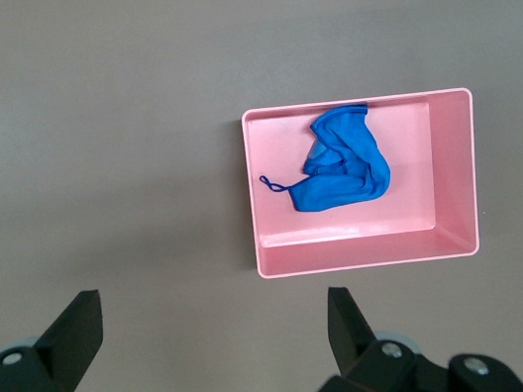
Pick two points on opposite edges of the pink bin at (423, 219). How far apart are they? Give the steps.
Physical size ≈ 33.3 cm
Opposite edges: (250, 194), (473, 172)
Size in pixels = √((473 − 250)² + (194 − 172)²) = 224 px
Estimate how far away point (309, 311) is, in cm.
65.6
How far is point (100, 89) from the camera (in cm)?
61.6
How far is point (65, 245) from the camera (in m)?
0.639
